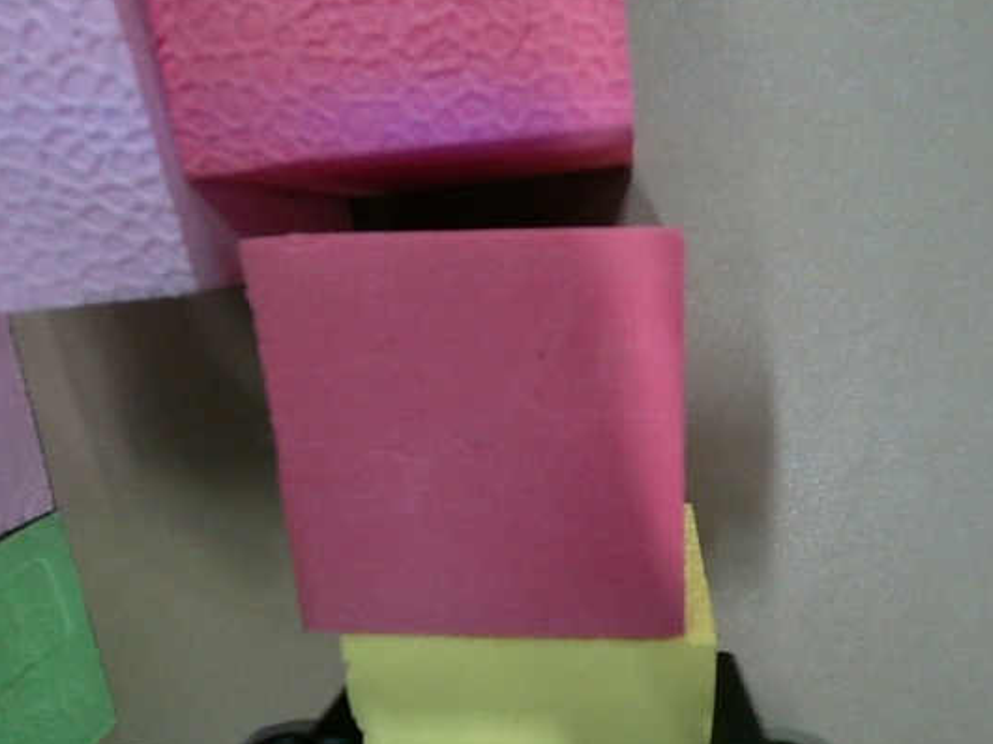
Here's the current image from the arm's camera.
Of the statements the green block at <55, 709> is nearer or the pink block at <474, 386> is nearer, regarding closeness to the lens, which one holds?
The pink block is nearer.
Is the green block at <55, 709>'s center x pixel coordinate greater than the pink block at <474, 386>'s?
No.
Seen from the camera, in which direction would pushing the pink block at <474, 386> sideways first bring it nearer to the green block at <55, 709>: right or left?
Left.
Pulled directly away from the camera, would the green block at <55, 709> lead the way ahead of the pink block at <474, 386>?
Yes.
